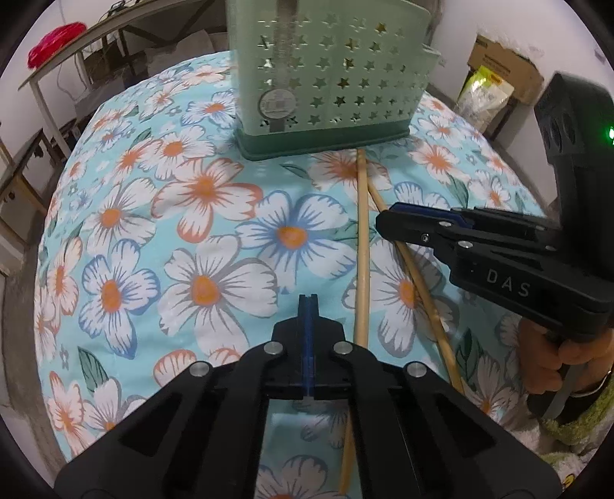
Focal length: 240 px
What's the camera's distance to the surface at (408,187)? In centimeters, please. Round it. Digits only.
17

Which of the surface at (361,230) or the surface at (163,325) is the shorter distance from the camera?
surface at (163,325)

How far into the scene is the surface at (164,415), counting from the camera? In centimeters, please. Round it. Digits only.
5

